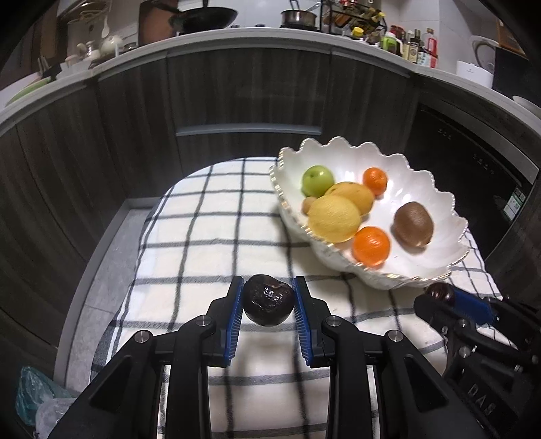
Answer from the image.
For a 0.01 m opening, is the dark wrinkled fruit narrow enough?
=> No
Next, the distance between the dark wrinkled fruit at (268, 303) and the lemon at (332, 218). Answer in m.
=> 0.139
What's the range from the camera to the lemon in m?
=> 0.213
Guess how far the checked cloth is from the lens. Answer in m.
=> 0.282
